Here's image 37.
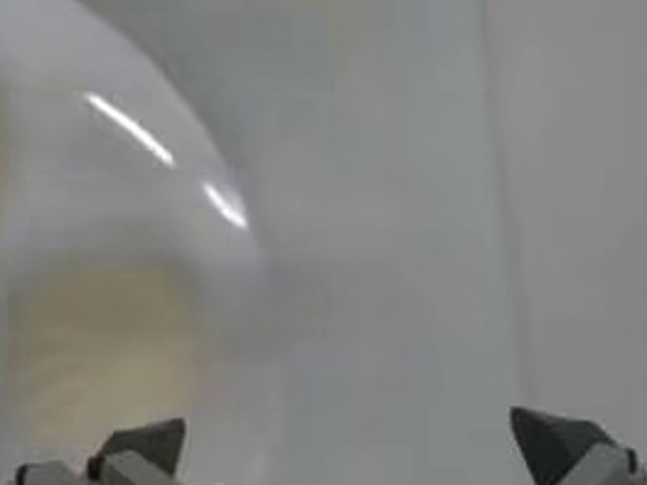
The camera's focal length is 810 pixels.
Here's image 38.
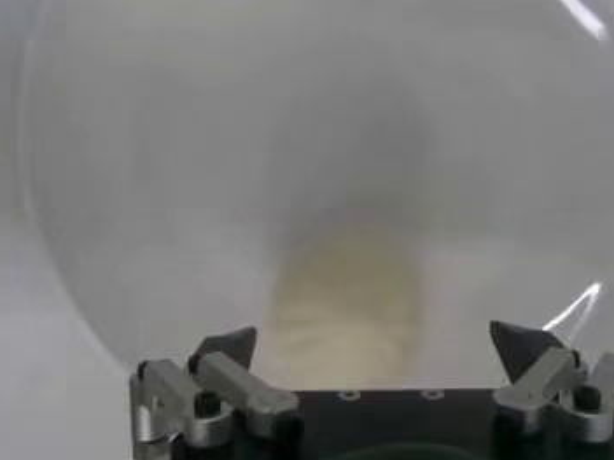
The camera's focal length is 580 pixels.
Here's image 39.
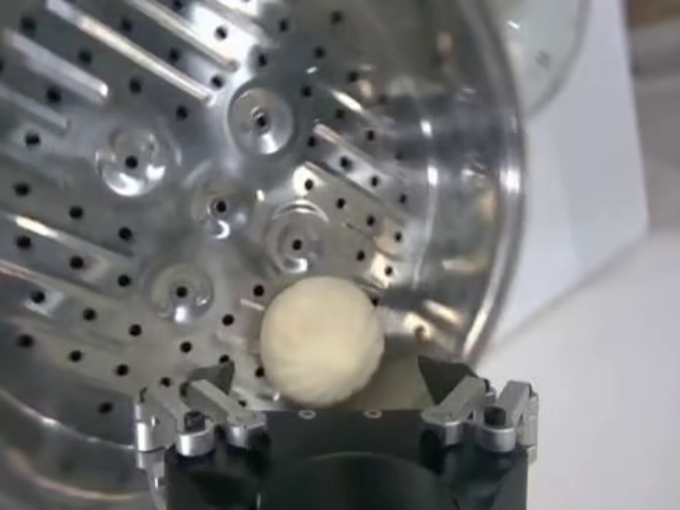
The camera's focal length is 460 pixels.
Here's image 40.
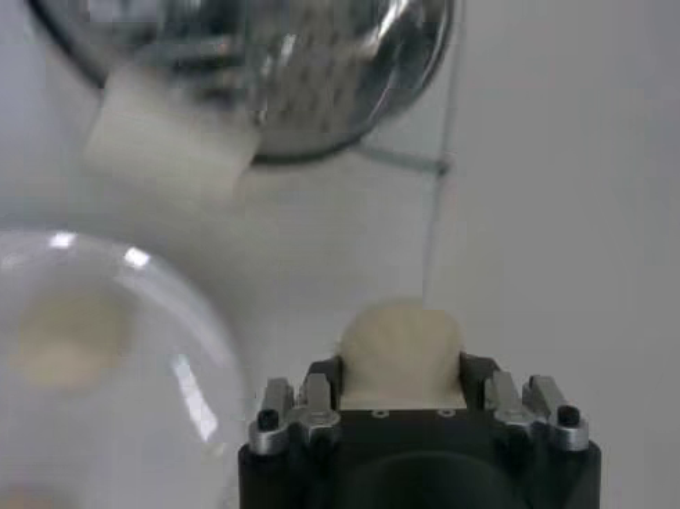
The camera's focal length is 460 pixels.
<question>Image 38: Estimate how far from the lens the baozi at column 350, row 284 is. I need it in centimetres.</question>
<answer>30.7 cm</answer>
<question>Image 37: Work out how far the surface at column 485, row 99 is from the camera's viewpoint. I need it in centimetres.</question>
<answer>52.1 cm</answer>
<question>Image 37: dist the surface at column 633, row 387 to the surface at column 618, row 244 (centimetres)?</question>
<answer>7.9 cm</answer>
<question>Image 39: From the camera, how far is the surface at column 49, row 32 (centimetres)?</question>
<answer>19.7 cm</answer>
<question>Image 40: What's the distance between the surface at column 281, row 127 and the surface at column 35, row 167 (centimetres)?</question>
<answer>22.0 cm</answer>
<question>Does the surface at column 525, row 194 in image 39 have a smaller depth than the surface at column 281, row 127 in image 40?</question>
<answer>yes</answer>
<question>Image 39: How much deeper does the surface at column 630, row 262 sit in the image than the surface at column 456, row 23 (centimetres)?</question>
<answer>40.3 cm</answer>
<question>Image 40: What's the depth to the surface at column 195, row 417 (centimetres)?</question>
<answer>43.2 cm</answer>
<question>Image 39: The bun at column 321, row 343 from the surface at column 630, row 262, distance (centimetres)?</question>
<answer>56.9 cm</answer>
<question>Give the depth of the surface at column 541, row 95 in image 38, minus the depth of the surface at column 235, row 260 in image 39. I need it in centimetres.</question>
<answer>5.2 cm</answer>
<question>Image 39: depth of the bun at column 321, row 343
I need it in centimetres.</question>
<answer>23.5 cm</answer>
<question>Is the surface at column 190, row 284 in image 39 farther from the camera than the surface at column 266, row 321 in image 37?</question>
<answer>no</answer>
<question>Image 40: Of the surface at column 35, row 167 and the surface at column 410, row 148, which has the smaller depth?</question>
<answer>the surface at column 35, row 167</answer>
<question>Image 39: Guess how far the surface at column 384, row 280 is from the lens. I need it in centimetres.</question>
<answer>29.8 cm</answer>
